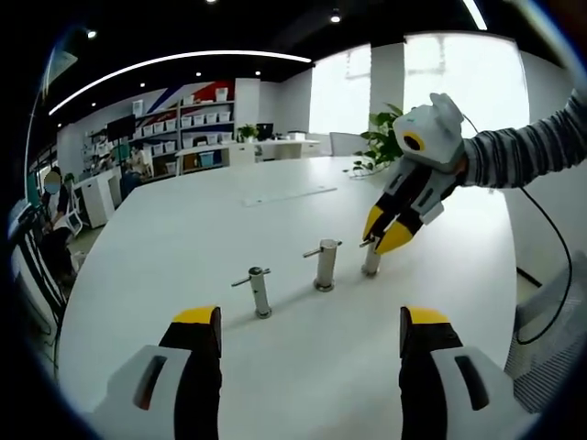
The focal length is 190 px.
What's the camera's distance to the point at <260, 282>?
16.9 centimetres.
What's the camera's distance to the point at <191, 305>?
18.9 centimetres.
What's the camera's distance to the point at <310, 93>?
392.5 centimetres.
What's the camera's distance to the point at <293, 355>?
15.2 centimetres.
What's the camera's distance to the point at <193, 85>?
358.5 centimetres.
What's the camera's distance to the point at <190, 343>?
6.0 centimetres.
